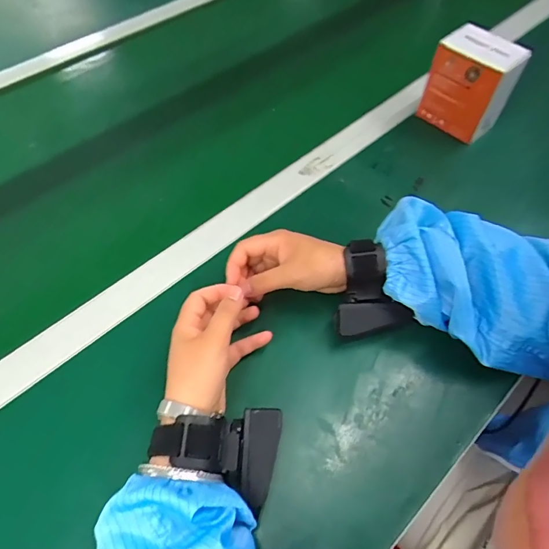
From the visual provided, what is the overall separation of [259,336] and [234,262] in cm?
7.1

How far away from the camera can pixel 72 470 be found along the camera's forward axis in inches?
13.93

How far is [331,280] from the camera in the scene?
375mm

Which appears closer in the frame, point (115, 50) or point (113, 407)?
point (113, 407)

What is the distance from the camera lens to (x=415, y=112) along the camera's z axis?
1.912 feet

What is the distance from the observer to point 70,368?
37.9cm

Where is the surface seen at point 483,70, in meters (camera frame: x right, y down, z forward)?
(0.239, -0.233, 0.484)

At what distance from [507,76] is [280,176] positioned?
0.272 m

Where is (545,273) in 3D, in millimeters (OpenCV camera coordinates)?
(223, -1, 347)

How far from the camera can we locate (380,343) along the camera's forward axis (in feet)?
1.303

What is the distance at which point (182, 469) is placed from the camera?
28.8cm

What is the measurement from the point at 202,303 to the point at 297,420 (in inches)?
5.14

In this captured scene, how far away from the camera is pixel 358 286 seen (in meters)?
0.388

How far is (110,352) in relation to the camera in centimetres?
39.2

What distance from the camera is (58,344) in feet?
1.282

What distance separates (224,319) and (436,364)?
207 millimetres

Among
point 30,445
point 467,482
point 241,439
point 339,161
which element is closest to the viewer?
point 241,439

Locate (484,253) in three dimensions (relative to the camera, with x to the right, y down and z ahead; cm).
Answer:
(17.4, -1.7, 35.0)

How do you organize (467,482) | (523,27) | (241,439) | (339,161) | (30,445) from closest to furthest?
(241,439) → (30,445) → (467,482) → (339,161) → (523,27)

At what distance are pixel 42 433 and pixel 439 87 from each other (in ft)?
1.873

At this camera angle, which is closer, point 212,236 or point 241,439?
point 241,439

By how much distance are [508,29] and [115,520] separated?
0.863 m
